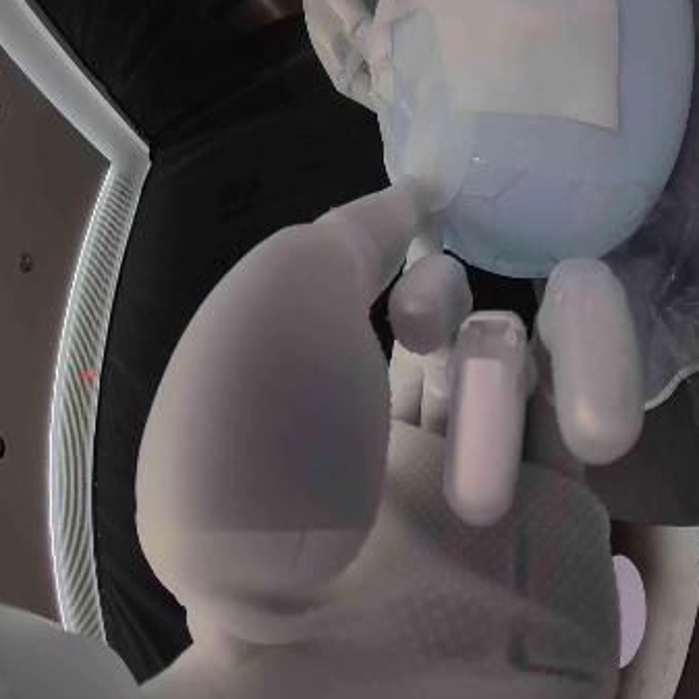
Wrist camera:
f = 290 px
Pixel [332, 50] or pixel [276, 121]: which one is farther away from the camera? pixel [276, 121]
Pixel [129, 235] or pixel [225, 57]: which one is farther away from the camera? pixel [129, 235]
I'd like the distance from the camera to pixel [274, 154]. [mm] Leave out the unit. 906
What is the depth value of pixel [262, 216]? [mm] Leave out the unit. 885
Between pixel [225, 57] and pixel [299, 69], what's the distance? [mm] Leave out the unit. 339
Tell me the distance between the camera and pixel [299, 69]. [mm] Leave out the unit. 923
